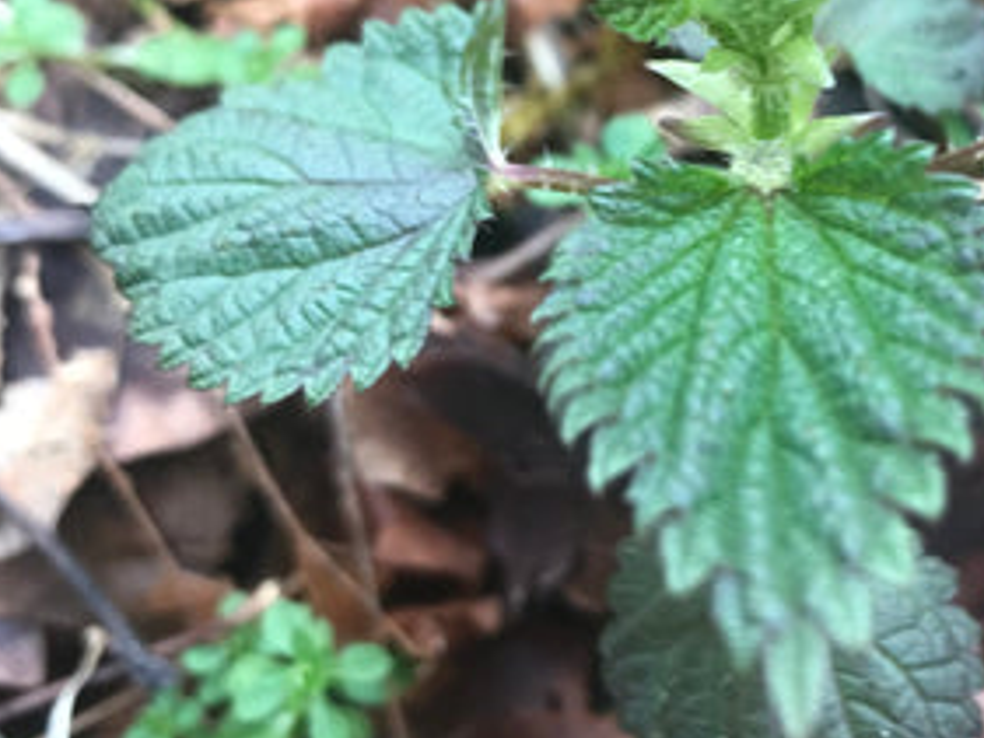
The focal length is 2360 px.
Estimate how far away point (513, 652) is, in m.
0.285
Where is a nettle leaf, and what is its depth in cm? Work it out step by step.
Location: (782, 382)
Edges: (789, 732), (803, 166)
Span in the image = √((803 − 789)² + (732 − 166)²) = 566 px
Actual span ≈ 5.0 cm
Depth = focal length × actual span / span in the image = 2360 × 5.0 / 566 = 20.8 cm
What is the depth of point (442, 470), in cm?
28.6
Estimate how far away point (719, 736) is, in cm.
24.6
